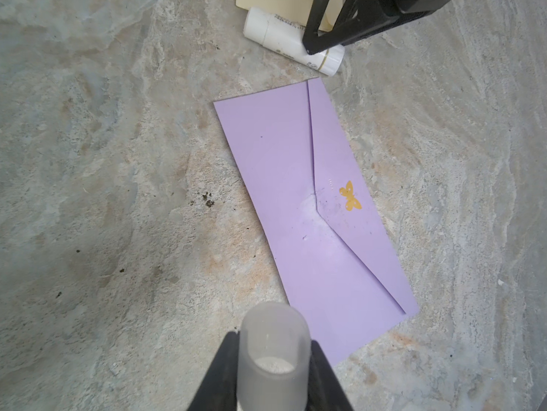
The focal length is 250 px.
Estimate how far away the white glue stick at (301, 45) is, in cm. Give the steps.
Actual span: about 9.5 cm
Opposite edges: (245, 20), (340, 63)
Span in the image = sqrt((340 - 245)^2 + (63 - 20)^2) = 104 px
Distance = focal length * actual span / span in the image = 250 * 9.5 / 104 = 22.8 cm
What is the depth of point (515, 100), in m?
0.310
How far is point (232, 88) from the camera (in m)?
0.222
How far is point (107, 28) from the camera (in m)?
0.206
